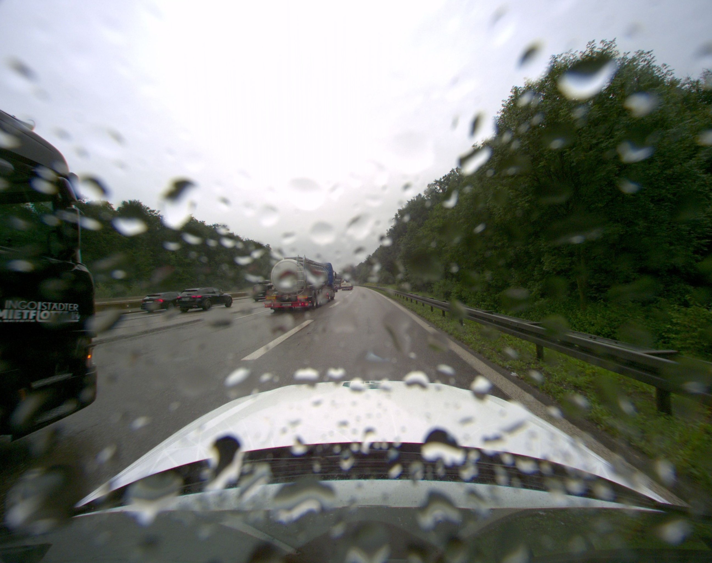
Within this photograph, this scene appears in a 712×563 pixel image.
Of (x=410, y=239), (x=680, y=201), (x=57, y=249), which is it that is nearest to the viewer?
(x=57, y=249)

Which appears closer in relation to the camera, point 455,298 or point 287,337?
point 287,337

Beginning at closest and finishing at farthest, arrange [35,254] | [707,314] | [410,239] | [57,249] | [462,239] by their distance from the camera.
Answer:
[35,254] < [57,249] < [707,314] < [462,239] < [410,239]

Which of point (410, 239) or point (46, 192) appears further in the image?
point (410, 239)

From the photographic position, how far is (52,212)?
2501 mm

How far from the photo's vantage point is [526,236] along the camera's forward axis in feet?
54.9

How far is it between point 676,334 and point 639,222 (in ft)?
16.8

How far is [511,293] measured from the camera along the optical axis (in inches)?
548

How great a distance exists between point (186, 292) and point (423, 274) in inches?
1189

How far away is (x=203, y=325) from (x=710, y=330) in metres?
15.6

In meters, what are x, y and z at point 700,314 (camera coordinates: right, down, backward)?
(8.29, 0.83, -6.50)

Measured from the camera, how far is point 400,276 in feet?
167

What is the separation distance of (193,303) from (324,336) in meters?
14.0

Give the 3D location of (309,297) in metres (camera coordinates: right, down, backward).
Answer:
(-2.81, 0.95, -14.70)

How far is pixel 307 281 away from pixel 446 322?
9.15 m

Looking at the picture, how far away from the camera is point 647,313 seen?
9.31m

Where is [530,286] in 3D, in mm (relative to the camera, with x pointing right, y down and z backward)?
(8255, 314, -12959)

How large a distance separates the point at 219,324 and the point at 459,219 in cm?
1894

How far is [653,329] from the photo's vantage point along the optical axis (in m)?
8.30

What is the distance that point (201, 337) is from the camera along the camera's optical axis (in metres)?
8.07

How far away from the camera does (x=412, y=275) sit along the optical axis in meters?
43.9

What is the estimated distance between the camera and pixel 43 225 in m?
2.47

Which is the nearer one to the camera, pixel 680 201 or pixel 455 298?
pixel 680 201
